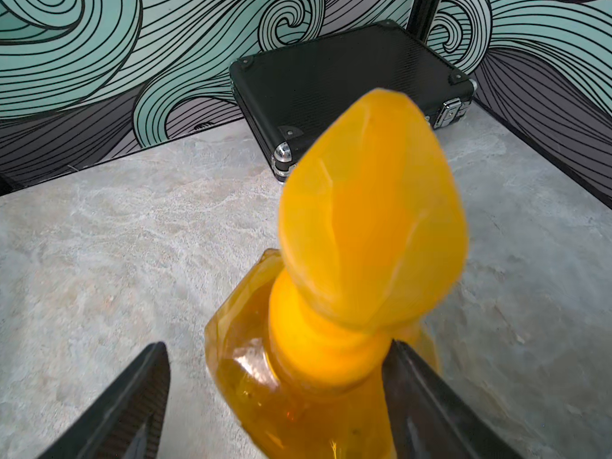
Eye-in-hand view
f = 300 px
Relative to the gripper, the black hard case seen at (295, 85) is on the right.
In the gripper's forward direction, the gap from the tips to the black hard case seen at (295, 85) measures 14.7 inches.
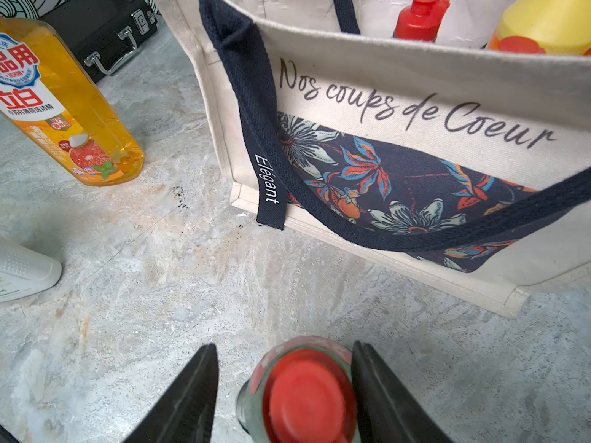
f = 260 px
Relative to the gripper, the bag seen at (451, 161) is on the right.
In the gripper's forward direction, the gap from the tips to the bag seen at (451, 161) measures 4.1 inches.
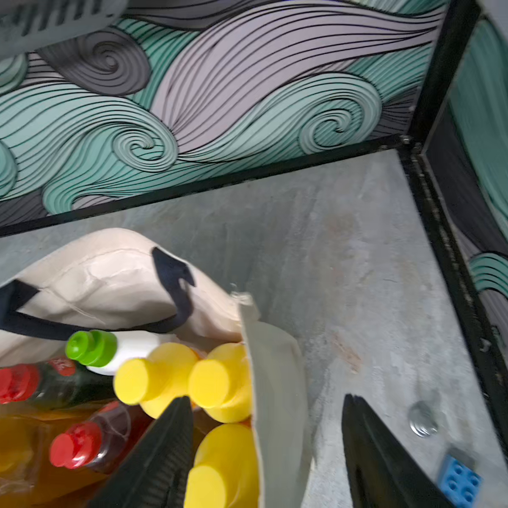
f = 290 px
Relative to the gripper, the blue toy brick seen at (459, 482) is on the right.
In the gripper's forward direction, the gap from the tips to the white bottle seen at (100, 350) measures 4.7 inches.
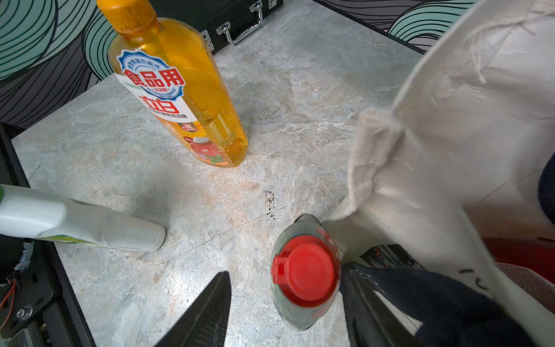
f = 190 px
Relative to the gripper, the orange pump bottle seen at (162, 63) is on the left.
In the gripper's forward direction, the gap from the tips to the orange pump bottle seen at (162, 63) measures 4.7 inches.
